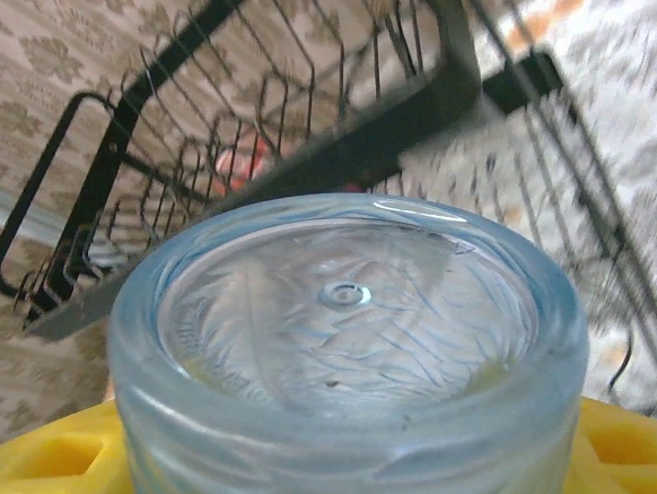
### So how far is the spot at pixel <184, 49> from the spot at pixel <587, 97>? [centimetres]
31

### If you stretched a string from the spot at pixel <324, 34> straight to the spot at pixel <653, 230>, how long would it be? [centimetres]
40

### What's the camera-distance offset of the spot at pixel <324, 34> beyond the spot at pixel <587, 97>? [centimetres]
17

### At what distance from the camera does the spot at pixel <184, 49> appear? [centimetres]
31

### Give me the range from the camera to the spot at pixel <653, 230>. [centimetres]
27

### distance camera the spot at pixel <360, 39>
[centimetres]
52

